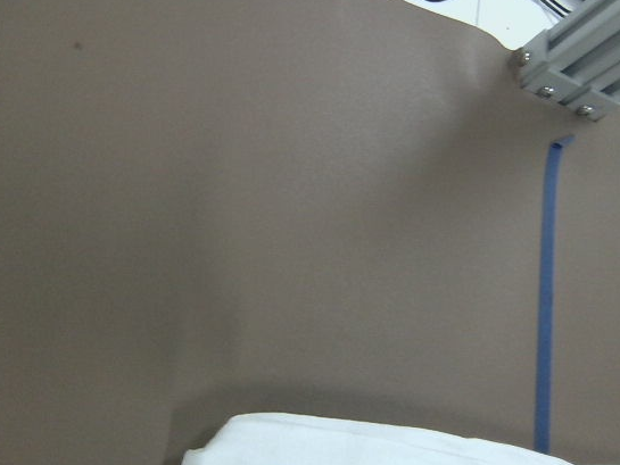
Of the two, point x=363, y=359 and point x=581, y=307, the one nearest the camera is point x=363, y=359.
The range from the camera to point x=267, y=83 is 28 cm.
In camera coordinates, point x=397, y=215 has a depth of 28 cm.
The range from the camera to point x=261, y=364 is 23 cm.
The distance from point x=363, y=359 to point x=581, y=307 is 15 cm.
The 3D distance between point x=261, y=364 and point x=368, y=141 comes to 13 cm.
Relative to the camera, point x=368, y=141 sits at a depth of 29 cm.
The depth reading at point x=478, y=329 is 28 cm.
